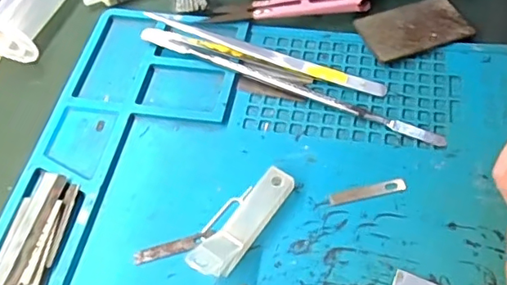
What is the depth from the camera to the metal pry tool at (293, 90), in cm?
28.3
